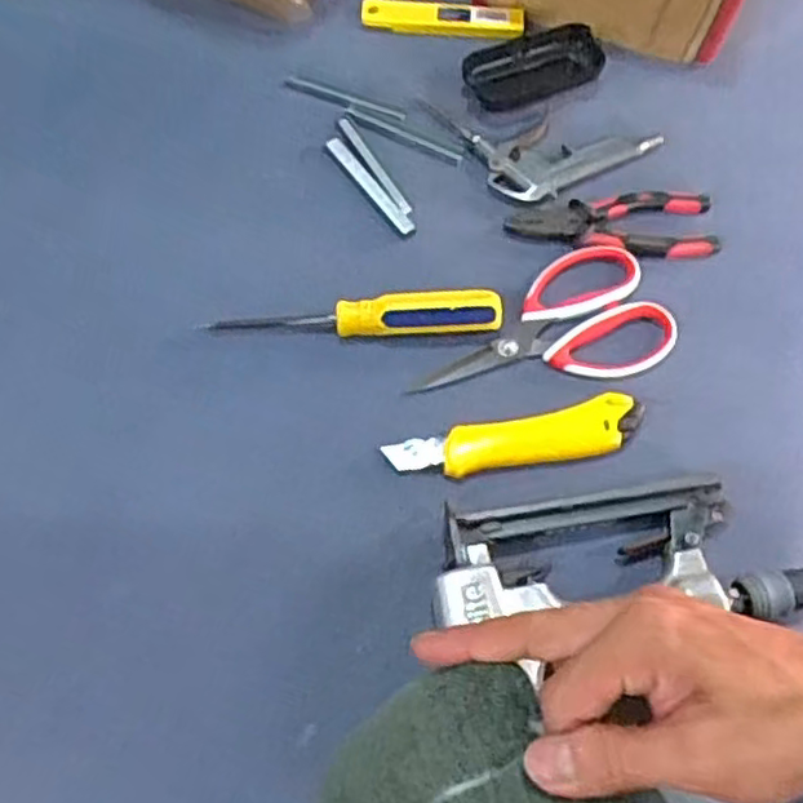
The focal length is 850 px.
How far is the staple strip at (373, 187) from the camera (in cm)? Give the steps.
Opposite edges: (328, 139), (410, 234)
True size across the view ≈ 9.5 cm
Size in pixels = √((410 − 328)² + (234 − 139)²) = 125 px
Distance = focal length × true size / size in pixels = 850 × 9.5 / 125 = 64.6 cm
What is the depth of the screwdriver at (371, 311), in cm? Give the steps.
Opposite edges: (207, 324), (503, 315)
True size across the view ≈ 20.5 cm
Size in pixels = √((503 − 207)² + (324 − 315)²) = 296 px
Distance = focal length × true size / size in pixels = 850 × 20.5 / 296 = 58.9 cm
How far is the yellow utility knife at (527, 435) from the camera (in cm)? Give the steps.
Opposite edges: (393, 469), (643, 413)
True size across the view ≈ 16.9 cm
Size in pixels = √((643 − 393)² + (469 − 413)²) = 256 px
Distance = focal length × true size / size in pixels = 850 × 16.9 / 256 = 56.1 cm
